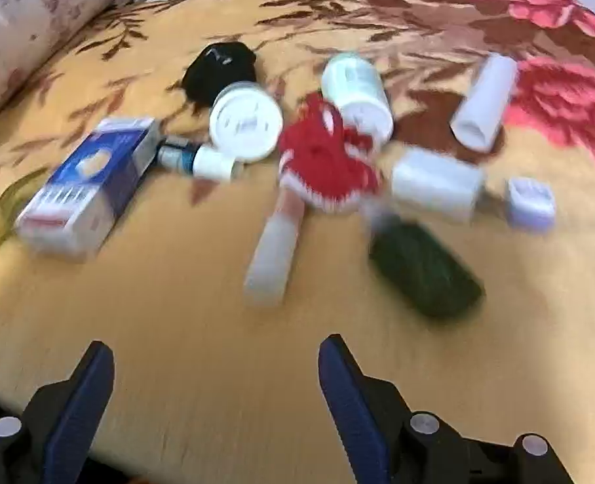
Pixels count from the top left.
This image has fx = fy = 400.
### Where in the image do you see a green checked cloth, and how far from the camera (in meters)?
I can't see the green checked cloth here.

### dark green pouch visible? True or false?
True

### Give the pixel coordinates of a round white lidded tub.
(244, 121)

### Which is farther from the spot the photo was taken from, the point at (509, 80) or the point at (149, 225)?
The point at (509, 80)

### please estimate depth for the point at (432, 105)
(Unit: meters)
Approx. 0.306m

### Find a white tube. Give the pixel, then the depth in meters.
(483, 101), 0.266m

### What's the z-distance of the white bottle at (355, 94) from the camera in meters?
Approx. 0.256m

